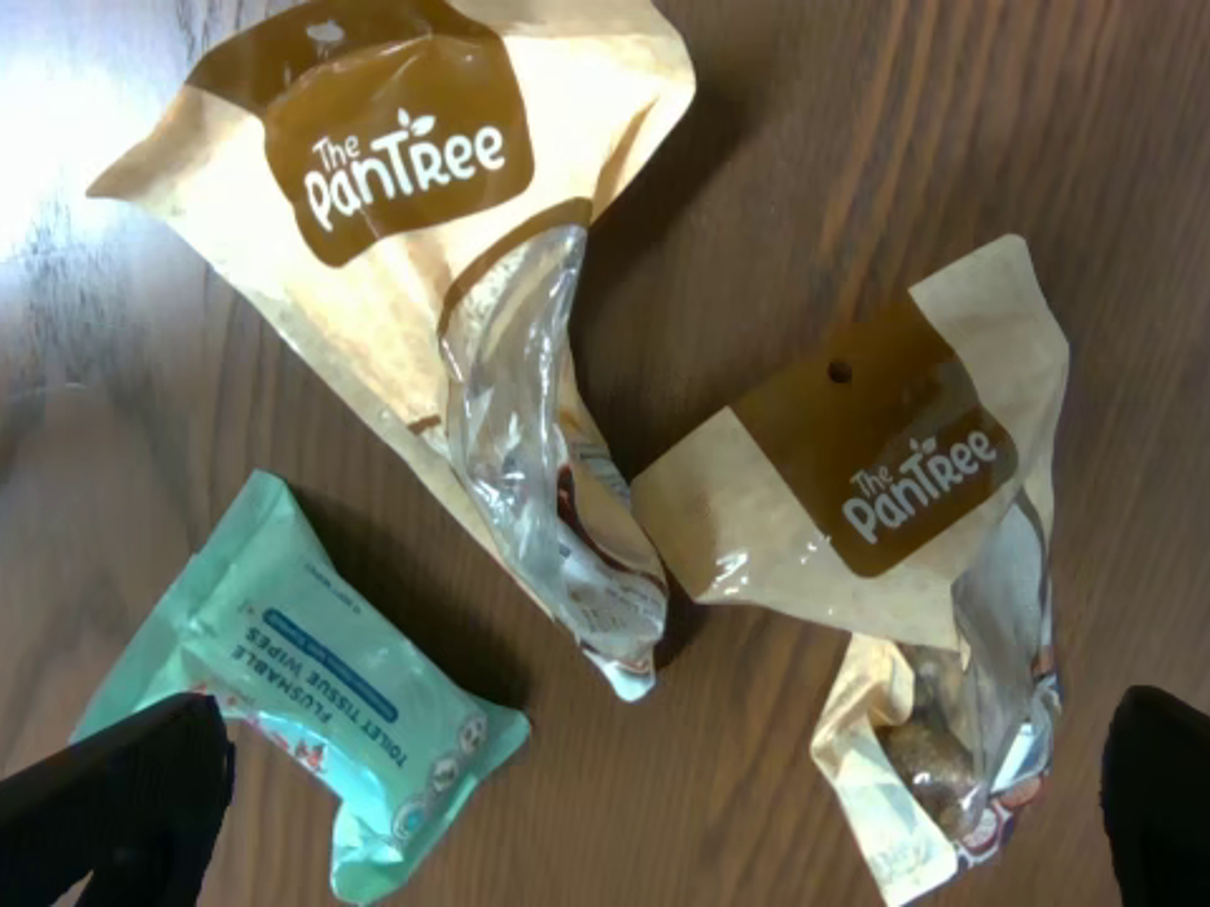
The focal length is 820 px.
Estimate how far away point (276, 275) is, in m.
0.223
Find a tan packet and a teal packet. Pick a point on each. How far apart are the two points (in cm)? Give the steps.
Tan packet: pixel (384, 162), depth ≈ 19.2 cm
Teal packet: pixel (260, 633), depth ≈ 22.5 cm
Gap in the image plane ≈ 12.6 cm
Depth gap = 22.5 − 19.2 = 3.3 cm
Distance = √(gap in the image plane² + depth gap²) = √(12.6² + 3.3²) = 13.0 cm
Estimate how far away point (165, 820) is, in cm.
8.5
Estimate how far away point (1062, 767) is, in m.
0.339
